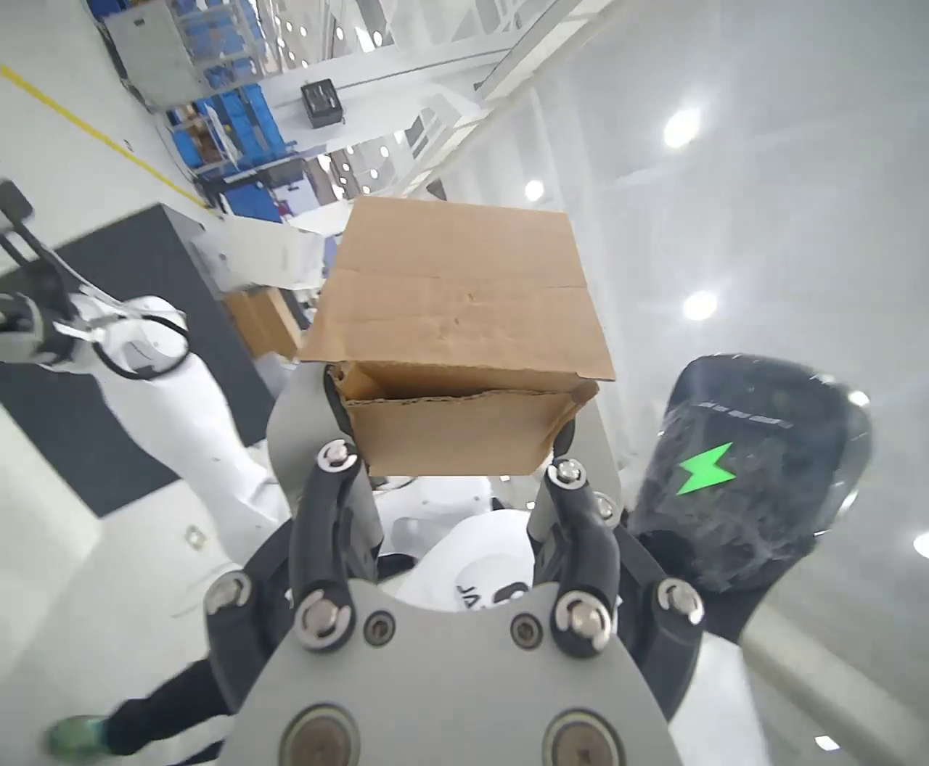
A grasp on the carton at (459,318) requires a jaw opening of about 8.4 cm.
